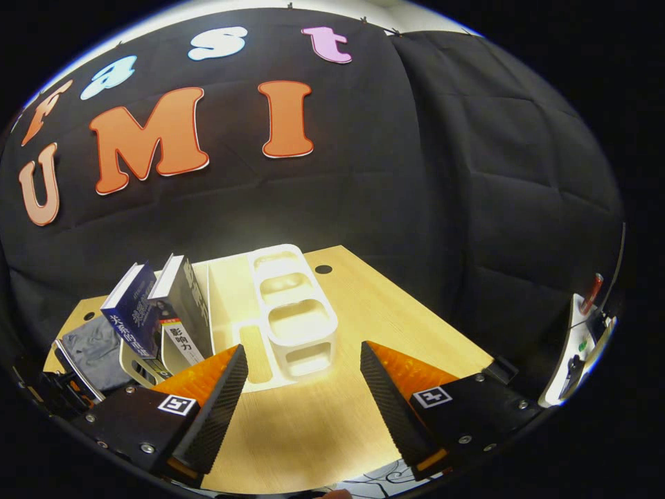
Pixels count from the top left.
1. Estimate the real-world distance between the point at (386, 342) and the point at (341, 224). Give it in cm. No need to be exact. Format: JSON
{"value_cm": 52}
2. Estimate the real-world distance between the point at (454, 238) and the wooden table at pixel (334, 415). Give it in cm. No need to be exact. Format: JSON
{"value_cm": 78}
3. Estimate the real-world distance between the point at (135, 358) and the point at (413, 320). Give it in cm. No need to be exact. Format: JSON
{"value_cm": 55}
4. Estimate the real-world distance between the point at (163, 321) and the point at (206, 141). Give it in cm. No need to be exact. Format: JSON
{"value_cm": 53}
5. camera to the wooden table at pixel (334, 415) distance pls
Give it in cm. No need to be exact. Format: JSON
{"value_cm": 24}
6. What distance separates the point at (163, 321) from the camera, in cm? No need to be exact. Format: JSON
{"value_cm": 22}
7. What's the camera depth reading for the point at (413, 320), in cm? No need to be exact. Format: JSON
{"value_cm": 44}
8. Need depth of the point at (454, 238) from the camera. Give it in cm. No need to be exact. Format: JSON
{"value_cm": 78}
